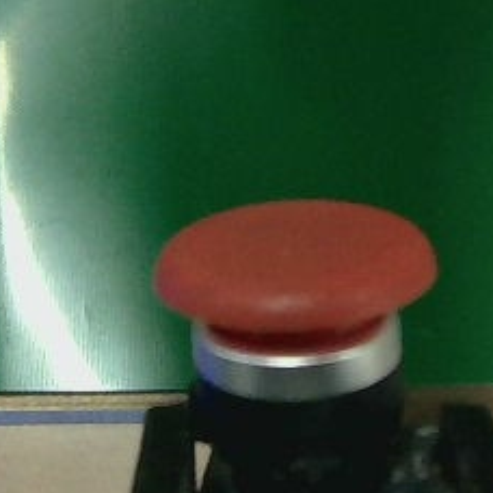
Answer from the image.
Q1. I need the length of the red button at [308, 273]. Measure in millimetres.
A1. 41

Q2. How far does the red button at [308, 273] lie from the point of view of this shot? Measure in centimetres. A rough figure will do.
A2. 14

